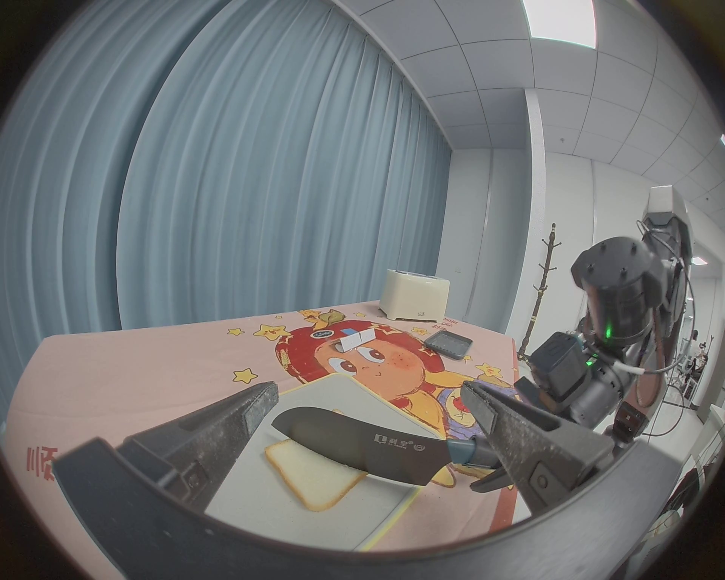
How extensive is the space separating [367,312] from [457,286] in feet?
7.85

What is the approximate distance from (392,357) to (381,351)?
3.0 cm

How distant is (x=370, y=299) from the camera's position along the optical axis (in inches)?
68.70

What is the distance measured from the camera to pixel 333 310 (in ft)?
2.15

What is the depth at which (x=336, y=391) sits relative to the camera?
0.27 metres

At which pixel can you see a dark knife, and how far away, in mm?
(363, 445), 139 mm

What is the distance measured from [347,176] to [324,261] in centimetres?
61.0

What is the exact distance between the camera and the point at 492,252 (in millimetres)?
2322

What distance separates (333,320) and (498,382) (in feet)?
1.46

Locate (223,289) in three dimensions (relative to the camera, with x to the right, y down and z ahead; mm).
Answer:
(-649, 5, 803)

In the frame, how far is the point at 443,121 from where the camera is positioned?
6.333 feet

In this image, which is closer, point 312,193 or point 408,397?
point 408,397

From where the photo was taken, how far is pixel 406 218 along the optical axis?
1897 millimetres

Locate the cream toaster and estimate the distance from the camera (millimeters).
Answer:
[413,295], 650 millimeters

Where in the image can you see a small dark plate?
[449, 343]

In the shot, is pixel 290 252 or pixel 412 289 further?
pixel 290 252

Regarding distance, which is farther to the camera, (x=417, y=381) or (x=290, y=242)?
(x=290, y=242)

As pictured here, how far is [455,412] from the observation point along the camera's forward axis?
249 mm

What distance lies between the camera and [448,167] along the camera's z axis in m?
2.49

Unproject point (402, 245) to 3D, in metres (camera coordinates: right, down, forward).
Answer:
(0.412, -0.442, 1.950)
